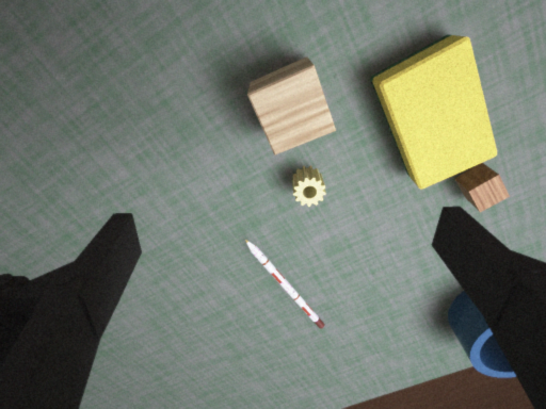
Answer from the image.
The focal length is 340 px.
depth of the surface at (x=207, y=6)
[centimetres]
22.5 cm
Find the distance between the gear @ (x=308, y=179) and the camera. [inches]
10.3 in
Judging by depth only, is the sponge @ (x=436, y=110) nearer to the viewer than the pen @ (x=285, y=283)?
yes
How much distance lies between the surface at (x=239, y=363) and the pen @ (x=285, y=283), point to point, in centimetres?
14.4 cm
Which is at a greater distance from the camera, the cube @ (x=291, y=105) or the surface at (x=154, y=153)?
the surface at (x=154, y=153)
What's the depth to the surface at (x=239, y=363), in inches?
16.1 in
